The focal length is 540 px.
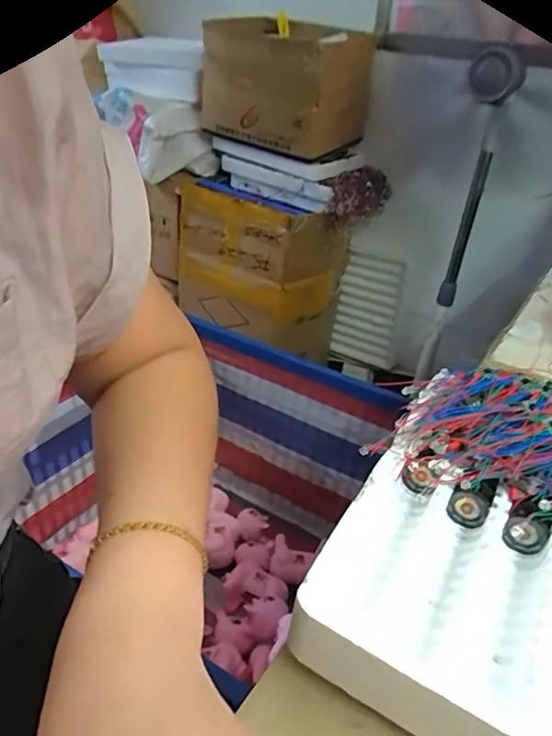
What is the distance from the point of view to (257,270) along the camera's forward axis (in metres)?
1.455

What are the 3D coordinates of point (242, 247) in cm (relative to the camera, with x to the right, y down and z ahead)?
(-9.2, -32.8, 146.7)

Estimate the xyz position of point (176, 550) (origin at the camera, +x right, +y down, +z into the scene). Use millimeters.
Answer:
(-40, 73, 213)

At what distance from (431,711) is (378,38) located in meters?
1.735

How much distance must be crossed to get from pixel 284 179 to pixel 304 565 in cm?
98.3

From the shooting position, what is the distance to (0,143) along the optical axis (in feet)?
0.638

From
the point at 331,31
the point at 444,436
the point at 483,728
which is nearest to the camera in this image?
the point at 483,728

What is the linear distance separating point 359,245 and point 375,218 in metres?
0.104

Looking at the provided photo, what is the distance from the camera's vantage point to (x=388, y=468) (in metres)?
0.329

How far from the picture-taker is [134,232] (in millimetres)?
280

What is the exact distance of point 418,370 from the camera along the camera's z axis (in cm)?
157.0

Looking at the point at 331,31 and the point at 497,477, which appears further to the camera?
the point at 331,31

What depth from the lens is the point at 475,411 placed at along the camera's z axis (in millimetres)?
359

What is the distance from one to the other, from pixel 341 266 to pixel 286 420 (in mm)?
638

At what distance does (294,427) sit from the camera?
115.4 cm

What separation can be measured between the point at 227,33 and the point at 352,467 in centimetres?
113.7

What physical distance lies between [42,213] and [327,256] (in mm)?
1300

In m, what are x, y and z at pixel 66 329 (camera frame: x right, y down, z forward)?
(-0.090, -0.016, 0.230)

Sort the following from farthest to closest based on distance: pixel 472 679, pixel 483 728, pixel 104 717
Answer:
pixel 472 679
pixel 483 728
pixel 104 717

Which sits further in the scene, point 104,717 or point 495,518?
point 495,518

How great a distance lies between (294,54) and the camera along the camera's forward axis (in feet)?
4.281

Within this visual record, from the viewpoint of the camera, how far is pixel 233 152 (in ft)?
5.101

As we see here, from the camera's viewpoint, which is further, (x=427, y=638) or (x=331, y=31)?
(x=331, y=31)
